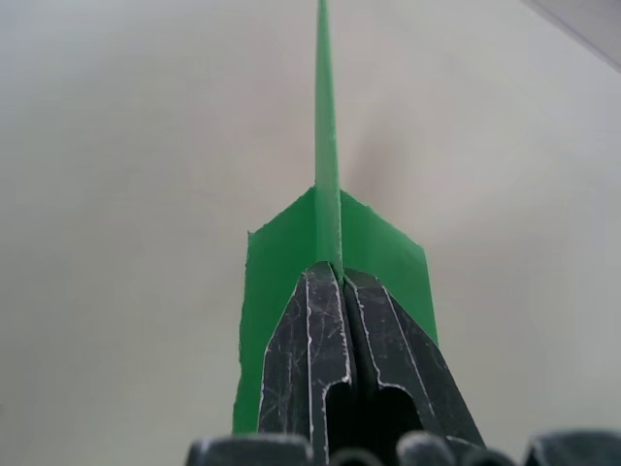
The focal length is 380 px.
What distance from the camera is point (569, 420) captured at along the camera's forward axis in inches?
5.85

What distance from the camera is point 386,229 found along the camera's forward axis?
15.9cm

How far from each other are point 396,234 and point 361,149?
41 mm

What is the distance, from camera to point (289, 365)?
2.41 inches

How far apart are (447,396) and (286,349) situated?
2.7 centimetres

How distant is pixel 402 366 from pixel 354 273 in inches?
1.06

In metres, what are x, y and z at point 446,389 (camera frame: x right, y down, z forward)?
(0.022, 0.026, 0.060)

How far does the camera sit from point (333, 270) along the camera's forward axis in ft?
0.291

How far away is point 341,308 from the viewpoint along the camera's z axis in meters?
0.071

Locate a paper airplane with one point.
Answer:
[327, 195]

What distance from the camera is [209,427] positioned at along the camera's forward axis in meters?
0.133

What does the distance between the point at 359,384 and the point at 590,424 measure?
0.146 meters

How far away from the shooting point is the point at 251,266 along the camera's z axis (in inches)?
5.91

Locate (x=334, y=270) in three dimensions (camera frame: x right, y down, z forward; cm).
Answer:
(0.6, 1.0, 8.9)

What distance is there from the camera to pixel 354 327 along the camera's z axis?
6.8cm
